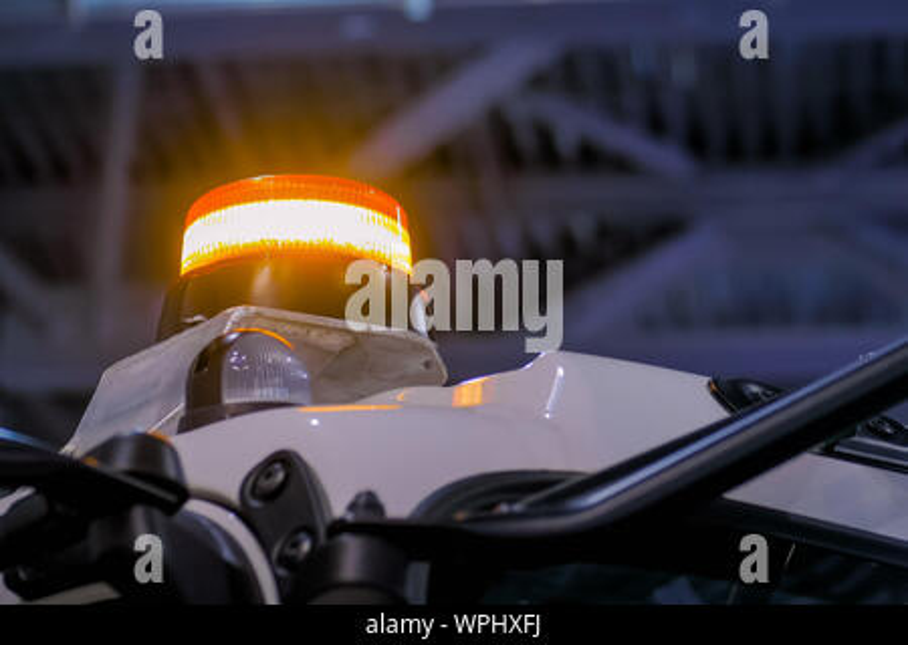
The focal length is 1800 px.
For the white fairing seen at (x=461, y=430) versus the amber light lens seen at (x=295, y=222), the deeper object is the amber light lens.
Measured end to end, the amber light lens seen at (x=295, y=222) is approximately 13.4 centimeters.
